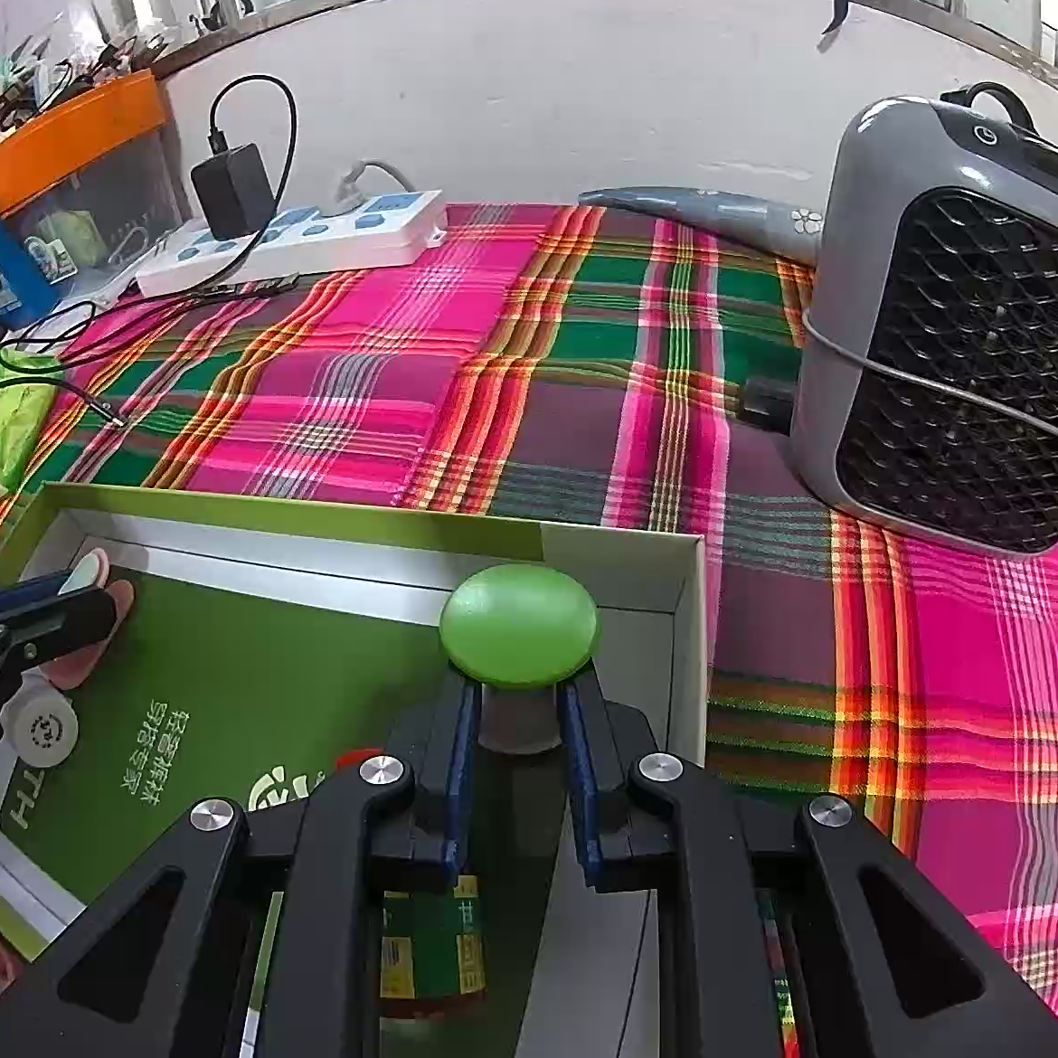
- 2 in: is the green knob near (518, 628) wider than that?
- no
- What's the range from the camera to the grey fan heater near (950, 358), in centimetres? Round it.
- The grey fan heater near (950, 358) sits about 10 cm away.
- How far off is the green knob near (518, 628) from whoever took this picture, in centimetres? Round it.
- It's roughly 11 cm from the lens.
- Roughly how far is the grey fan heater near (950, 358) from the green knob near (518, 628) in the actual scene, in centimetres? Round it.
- About 12 cm apart.
